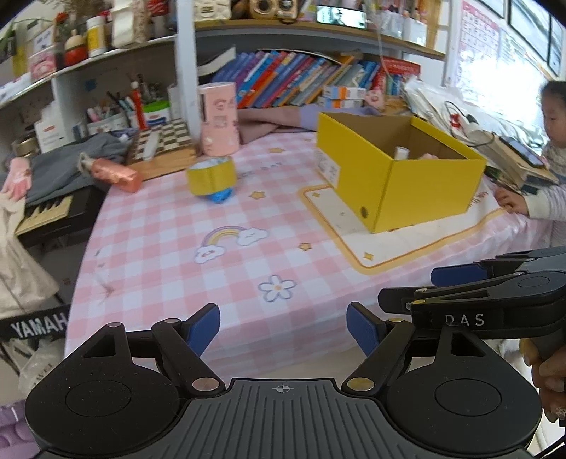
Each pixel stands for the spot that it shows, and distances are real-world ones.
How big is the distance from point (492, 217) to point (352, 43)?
2.706 ft

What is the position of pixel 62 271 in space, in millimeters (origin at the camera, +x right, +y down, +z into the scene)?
(-915, 117, 800)

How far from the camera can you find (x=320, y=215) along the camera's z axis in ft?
1.30

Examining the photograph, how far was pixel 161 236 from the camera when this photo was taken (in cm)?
35.4

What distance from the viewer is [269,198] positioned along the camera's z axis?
1.408 feet

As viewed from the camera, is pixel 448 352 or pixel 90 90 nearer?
pixel 448 352

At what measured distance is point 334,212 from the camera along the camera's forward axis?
1.319 feet

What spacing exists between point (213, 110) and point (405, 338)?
0.54m

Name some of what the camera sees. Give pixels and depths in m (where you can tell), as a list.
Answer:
- table (170, 282): 0.292 m
- child (552, 117)

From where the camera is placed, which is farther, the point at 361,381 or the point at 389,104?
the point at 389,104

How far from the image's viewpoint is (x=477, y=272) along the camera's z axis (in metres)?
0.18

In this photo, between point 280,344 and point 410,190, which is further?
point 410,190

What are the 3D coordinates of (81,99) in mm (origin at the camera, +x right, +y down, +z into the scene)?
(-703, -499, 606)

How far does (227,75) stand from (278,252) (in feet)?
2.03

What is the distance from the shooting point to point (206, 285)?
11.48 inches

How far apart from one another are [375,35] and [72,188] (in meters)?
0.93

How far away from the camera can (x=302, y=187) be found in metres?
0.46

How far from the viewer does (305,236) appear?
360 millimetres
